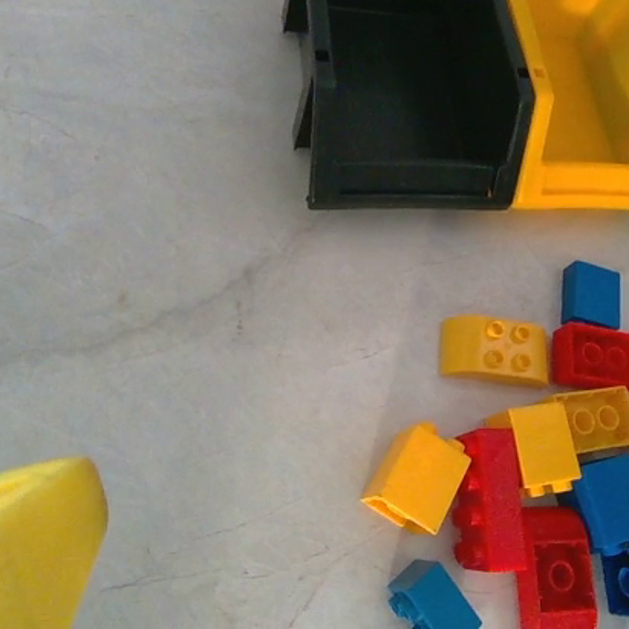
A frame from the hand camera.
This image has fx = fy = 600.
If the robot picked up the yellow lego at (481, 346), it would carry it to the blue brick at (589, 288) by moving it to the right in the frame.
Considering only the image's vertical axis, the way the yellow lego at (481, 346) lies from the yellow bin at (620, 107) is down.
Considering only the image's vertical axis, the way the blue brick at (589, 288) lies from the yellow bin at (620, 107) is down.
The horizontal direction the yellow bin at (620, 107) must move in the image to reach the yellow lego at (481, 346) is left.
